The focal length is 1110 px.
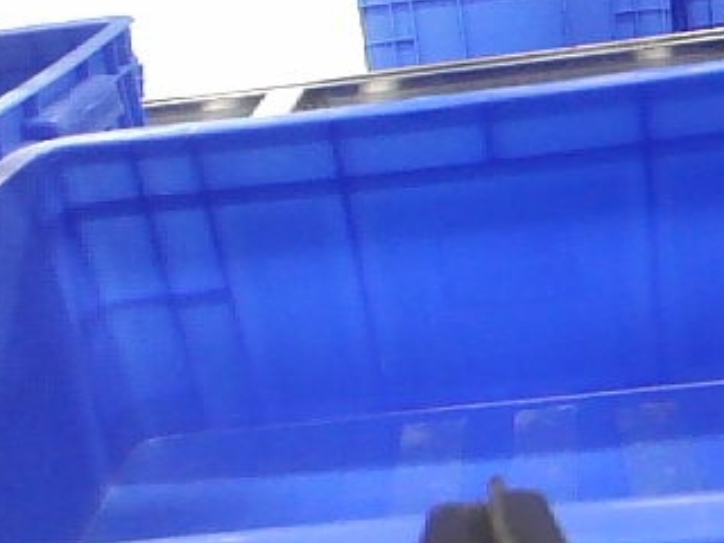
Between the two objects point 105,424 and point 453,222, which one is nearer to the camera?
point 453,222

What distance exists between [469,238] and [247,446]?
0.500 feet

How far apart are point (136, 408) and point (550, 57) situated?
0.737m

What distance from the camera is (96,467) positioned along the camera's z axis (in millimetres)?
536

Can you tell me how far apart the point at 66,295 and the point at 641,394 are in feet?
0.905

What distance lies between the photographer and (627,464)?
1.612 feet

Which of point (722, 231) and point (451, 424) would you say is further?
point (451, 424)

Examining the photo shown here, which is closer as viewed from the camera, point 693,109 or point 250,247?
point 693,109

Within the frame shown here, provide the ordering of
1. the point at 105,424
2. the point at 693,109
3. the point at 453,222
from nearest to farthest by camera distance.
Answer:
the point at 693,109 < the point at 453,222 < the point at 105,424

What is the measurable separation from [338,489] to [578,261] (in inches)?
6.03

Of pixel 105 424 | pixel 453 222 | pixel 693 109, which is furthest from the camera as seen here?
pixel 105 424

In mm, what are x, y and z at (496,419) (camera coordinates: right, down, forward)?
(66, 72, 540)

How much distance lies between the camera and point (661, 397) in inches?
20.91

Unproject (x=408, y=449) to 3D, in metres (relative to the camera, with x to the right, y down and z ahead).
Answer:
(0.022, 0.085, 0.533)

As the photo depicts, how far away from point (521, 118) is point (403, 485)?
174mm

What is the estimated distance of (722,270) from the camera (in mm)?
508

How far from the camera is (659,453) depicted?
493 mm

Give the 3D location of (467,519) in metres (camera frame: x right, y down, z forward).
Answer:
(0.010, 0.024, 0.106)

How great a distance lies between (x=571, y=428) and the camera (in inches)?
20.59

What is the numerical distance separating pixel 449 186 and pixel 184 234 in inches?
4.99

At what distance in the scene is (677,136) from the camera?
48.5 cm

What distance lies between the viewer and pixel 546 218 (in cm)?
50.7

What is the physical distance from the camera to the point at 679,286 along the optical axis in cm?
51.4
